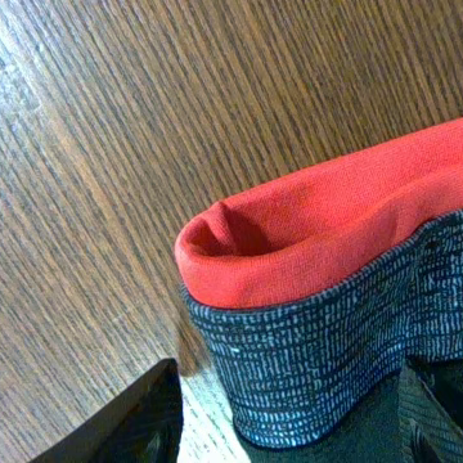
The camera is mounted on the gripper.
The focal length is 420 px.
- fingertip centering move for the red waistband: left 1 centimetre, up 4 centimetres
- the red waistband distance from lens: 7 centimetres
